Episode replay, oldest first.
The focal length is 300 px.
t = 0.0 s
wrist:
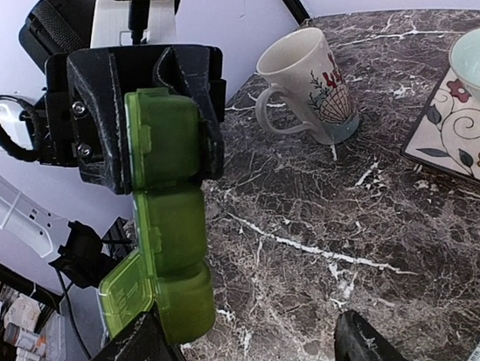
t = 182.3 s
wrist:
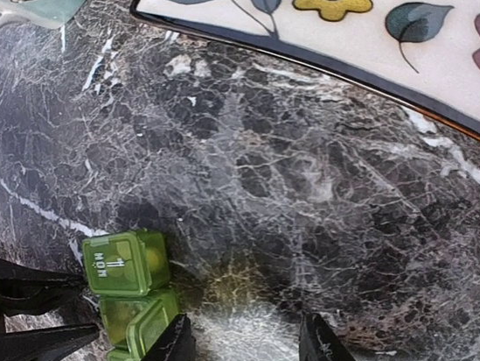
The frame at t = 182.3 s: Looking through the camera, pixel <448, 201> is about 9.3 centimeters away.
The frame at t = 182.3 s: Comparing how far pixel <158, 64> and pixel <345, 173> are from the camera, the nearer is pixel <345, 173>.
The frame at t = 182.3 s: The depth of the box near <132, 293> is 11.9 centimeters.
